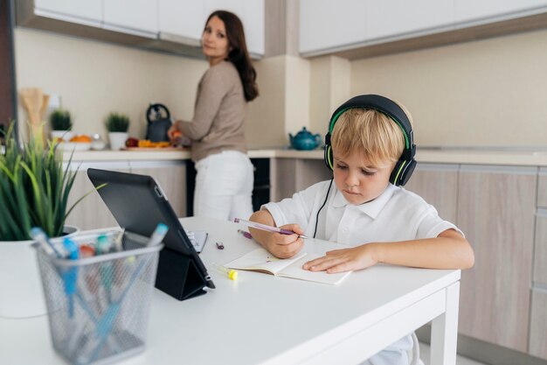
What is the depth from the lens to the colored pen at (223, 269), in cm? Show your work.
Opposite edges: (212, 265), (238, 274)
Actual span across the line of sight ~ 4.7 cm
Span in the image = sqrt((238 - 212)**2 + (274 - 265)**2) = 28 px
Focal length ~ 460 px
Distance from the camera = focal length * actual span / span in the image = 460 * 4.7 / 28 = 77.2 cm
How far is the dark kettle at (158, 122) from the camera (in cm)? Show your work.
Opposite edges: (158, 103), (158, 142)
Actual span across the line of sight ~ 24.8 cm
Span in the image = 142 - 103 = 39 px
Distance from the camera = focal length * actual span / span in the image = 460 * 24.8 / 39 = 292.5 cm
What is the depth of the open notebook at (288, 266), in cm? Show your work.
Opposite edges: (241, 256), (350, 273)
Actual span across the line of sight ~ 19.7 cm
Span in the image = sqrt((350 - 241)**2 + (273 - 256)**2) = 110 px
Distance from the camera = focal length * actual span / span in the image = 460 * 19.7 / 110 = 82.4 cm
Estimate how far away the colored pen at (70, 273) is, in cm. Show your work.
Opposite edges: (70, 238), (71, 317)
Actual span across the line of sight ~ 7.7 cm
Span in the image = sqrt((71 - 70)**2 + (317 - 238)**2) = 79 px
Distance from the camera = focal length * actual span / span in the image = 460 * 7.7 / 79 = 44.8 cm
